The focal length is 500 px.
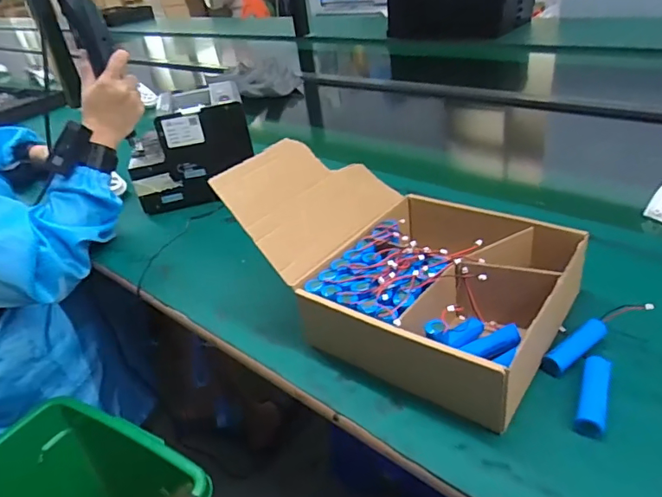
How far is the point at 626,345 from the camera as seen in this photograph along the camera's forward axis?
42.3cm

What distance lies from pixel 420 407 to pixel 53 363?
2.221 feet

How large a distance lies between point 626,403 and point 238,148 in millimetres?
573

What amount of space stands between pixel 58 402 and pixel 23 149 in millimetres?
511

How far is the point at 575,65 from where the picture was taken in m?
1.69

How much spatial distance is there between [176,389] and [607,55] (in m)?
1.61

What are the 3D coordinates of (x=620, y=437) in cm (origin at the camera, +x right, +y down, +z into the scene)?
(21.3, 13.9, 36.2)

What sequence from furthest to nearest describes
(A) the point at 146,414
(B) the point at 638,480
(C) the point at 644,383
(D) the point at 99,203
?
1. (A) the point at 146,414
2. (D) the point at 99,203
3. (C) the point at 644,383
4. (B) the point at 638,480

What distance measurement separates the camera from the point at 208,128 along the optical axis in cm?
71.9

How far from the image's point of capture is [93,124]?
683mm

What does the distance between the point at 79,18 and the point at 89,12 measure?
16 millimetres

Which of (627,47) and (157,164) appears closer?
(157,164)

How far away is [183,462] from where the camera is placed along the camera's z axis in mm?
578

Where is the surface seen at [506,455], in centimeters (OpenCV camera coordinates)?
(12.7, 15.0, 35.8)

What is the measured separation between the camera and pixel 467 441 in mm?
372

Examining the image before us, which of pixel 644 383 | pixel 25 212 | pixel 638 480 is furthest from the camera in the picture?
pixel 25 212

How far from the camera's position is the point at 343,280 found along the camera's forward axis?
449 mm

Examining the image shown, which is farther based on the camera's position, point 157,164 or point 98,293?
point 98,293

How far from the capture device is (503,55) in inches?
64.82

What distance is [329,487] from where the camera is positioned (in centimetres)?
116.8

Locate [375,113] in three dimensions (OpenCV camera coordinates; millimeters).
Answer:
(258, -771, 2848)

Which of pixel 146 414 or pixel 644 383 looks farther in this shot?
pixel 146 414

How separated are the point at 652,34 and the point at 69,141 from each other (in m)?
1.67
